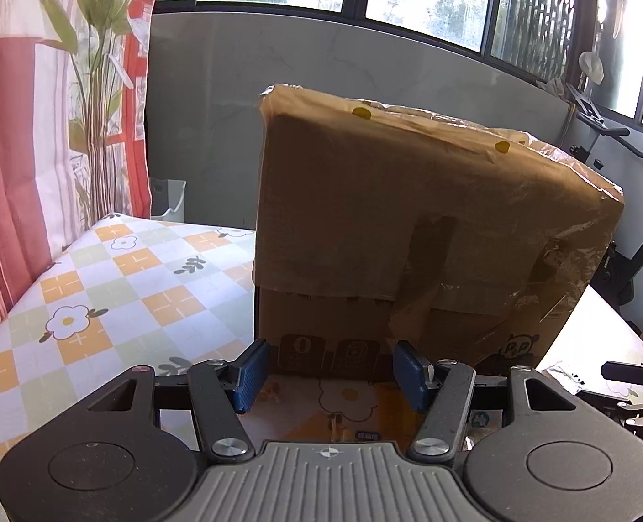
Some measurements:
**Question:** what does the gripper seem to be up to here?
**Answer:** it looks like it's reaching toward or handling something on a table covered with a patterned cloth.

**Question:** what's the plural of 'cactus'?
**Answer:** cacti, or cactuses

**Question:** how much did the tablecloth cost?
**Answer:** can't tell, the photo doesn't show what anyone paid for it.

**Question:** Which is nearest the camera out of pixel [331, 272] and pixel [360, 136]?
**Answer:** pixel [360, 136]

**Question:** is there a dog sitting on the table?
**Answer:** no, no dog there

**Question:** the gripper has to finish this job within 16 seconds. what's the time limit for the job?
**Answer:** 16 seconds

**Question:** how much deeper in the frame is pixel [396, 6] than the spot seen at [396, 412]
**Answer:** around 39.5 inches

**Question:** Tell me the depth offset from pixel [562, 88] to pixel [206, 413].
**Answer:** around -53.8 inches

